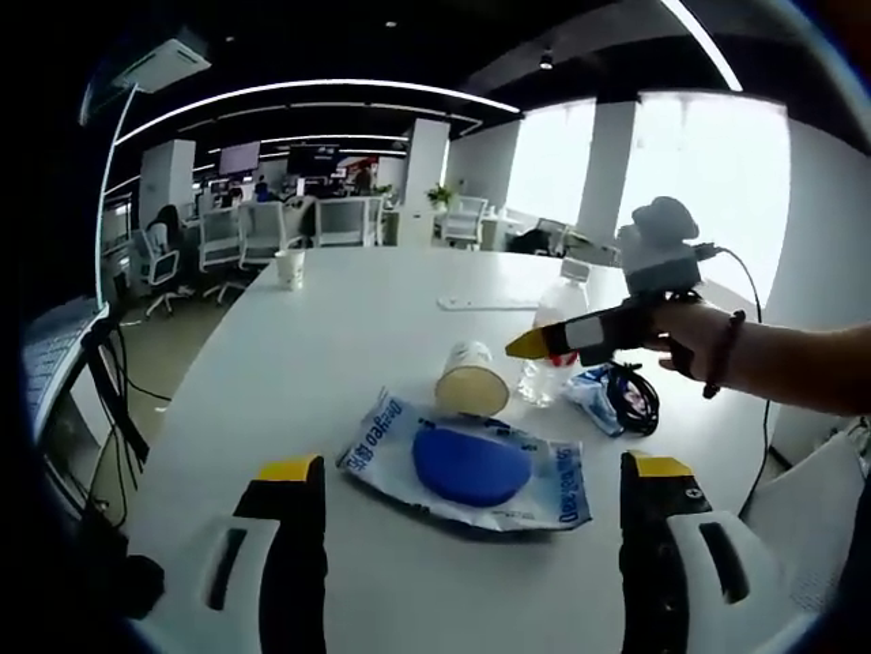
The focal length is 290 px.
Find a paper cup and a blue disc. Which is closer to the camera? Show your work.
Paper cup: pixel (470, 387), depth ~ 28.5 cm
Blue disc: pixel (472, 470), depth ~ 23.0 cm
Depths: 23.0 < 28.5
Closer: blue disc
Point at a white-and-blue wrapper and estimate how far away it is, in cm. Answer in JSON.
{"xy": [551, 500], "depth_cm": 21.0}
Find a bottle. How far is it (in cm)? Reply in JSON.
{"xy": [542, 378], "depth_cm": 31.2}
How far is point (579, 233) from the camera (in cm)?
303.4
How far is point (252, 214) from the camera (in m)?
1.729
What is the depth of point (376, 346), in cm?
40.7
